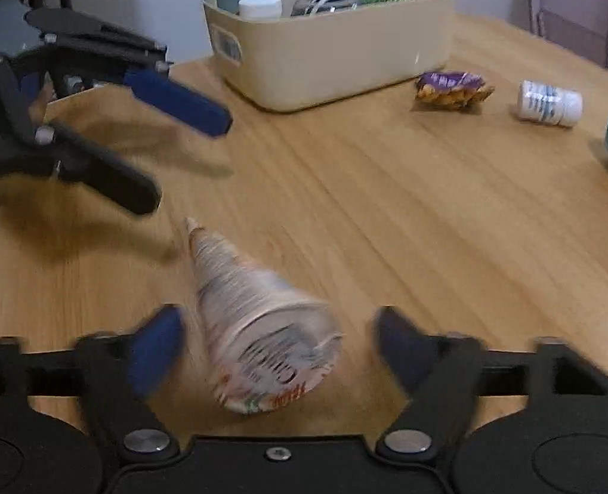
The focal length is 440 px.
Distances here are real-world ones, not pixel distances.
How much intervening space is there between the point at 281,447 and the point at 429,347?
0.06m

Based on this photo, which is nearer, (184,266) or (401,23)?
(184,266)

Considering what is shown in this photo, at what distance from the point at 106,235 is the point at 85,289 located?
0.04m

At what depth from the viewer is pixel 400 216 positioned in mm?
226

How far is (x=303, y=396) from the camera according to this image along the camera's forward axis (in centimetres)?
15.8

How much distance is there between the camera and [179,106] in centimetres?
21.1

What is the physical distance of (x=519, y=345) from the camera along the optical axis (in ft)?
0.54

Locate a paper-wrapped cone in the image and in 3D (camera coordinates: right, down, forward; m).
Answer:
[259,318], at (-0.012, 0.020, 0.125)

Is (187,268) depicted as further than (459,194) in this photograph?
No

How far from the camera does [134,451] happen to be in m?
0.06

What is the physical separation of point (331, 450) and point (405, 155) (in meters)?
0.23

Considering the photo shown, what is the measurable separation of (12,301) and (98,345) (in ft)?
0.46

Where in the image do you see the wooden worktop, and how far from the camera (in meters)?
[386,199], 0.236 meters

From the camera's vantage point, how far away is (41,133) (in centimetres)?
14.1

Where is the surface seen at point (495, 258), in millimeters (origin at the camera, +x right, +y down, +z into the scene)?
(92, 7, 200)

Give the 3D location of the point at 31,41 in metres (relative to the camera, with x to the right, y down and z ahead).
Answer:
(-0.138, -0.102, 0.178)

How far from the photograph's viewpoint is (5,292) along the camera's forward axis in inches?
7.78

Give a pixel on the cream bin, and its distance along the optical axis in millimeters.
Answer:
(326, 60), 286 millimeters

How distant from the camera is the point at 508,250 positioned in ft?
0.67

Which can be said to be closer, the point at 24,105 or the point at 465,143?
the point at 24,105
